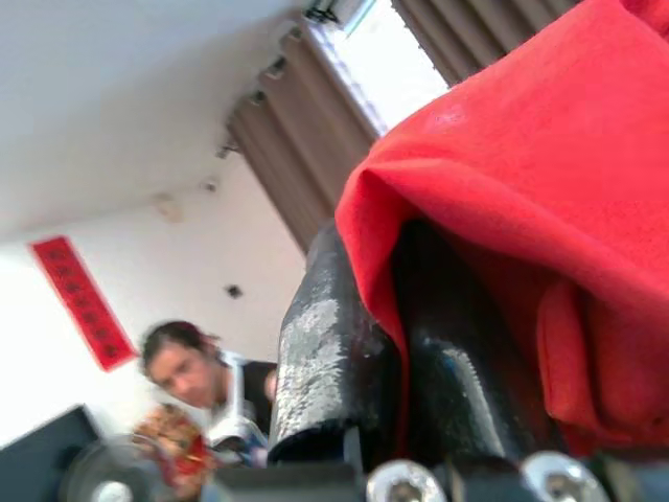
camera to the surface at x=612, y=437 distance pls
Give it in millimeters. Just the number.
65
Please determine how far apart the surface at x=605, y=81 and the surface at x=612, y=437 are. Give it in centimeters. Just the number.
5.7
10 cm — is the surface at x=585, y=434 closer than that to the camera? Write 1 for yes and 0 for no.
1
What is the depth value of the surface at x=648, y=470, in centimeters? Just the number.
5.3
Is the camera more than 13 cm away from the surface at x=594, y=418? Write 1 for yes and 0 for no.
0
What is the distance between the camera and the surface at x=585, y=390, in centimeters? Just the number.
6.3
